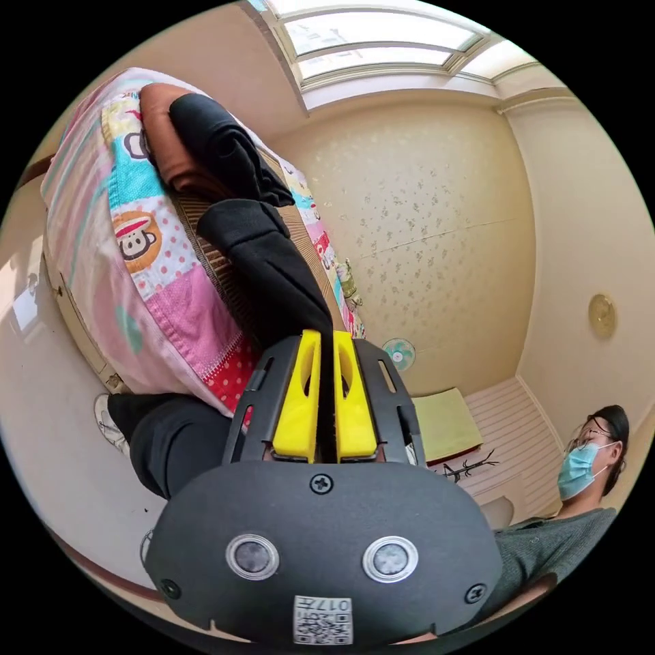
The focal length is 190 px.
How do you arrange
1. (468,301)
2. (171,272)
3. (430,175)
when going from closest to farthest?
(171,272) → (430,175) → (468,301)

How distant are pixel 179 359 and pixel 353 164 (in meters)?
2.125

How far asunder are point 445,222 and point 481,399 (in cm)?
294.3

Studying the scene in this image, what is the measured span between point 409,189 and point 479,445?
11.327 ft

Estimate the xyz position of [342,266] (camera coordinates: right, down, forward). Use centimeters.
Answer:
(10.3, -65.8, 179.0)

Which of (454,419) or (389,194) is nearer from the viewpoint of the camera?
(389,194)

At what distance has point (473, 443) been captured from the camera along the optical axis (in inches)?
80.48

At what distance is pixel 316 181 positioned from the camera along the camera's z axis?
5.085ft

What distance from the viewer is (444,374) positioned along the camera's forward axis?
2.694 metres

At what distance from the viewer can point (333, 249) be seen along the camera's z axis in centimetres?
190.8

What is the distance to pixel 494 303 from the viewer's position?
2040 mm

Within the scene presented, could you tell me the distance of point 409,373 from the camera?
105.99 inches

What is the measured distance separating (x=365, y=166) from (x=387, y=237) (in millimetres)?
783

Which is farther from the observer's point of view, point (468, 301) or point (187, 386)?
point (468, 301)

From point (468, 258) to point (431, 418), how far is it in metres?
2.299

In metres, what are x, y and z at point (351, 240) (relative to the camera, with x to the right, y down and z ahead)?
(0.202, -0.976, 1.855)

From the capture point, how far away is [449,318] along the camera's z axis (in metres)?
2.227

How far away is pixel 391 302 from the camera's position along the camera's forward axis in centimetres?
218.1

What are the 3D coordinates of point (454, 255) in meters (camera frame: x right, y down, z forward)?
(1.402, -0.900, 1.820)

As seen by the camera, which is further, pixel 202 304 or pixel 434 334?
pixel 434 334

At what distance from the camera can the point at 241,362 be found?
1.112 feet

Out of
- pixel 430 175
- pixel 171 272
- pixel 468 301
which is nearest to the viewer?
pixel 171 272

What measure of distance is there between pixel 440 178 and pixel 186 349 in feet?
7.921
